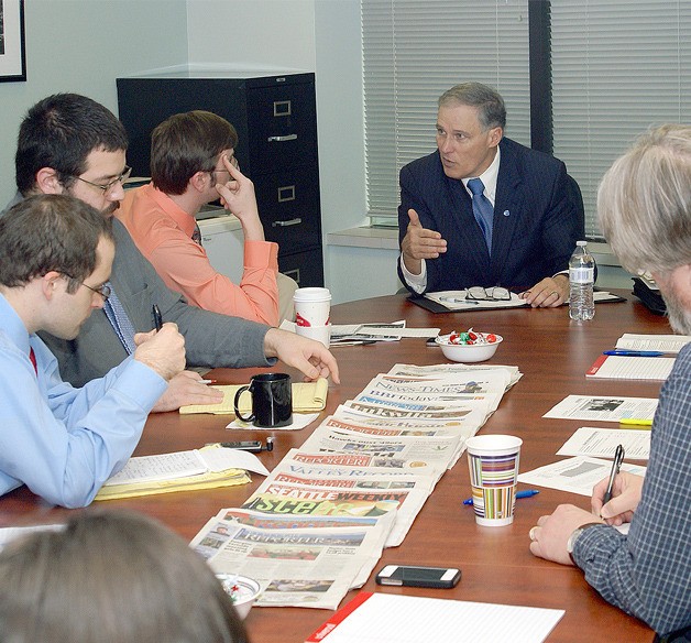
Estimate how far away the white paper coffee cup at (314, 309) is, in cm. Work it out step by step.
Edges: (312, 287), (312, 327)
True size ≈ 9.9 cm
Size in pixels = 327 - 287 = 40 px
Focal length ≈ 1140 px
Distance from the camera = focal length · true size / size in pixels = 1140 · 9.9 / 40 = 282.1 cm
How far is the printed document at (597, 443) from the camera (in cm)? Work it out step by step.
Edges: (564, 442), (650, 446)
True size ≈ 15.8 cm
Size in pixels = √((650 - 564)² + (446 - 442)²) = 86 px
Distance from the camera = focal length · true size / size in pixels = 1140 · 15.8 / 86 = 209.4 cm
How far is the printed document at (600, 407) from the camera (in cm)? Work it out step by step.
Edges: (553, 407), (654, 411)
True size ≈ 20.9 cm
Size in pixels = √((654 - 553)² + (411 - 407)²) = 101 px
Distance from the camera = focal length · true size / size in pixels = 1140 · 20.9 / 101 = 235.9 cm
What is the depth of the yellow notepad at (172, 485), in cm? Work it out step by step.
Edges: (97, 495), (250, 476)
True size ≈ 26.5 cm
Size in pixels = √((250 - 97)² + (495 - 476)²) = 154 px
Distance from the camera = focal length · true size / size in pixels = 1140 · 26.5 / 154 = 196.2 cm
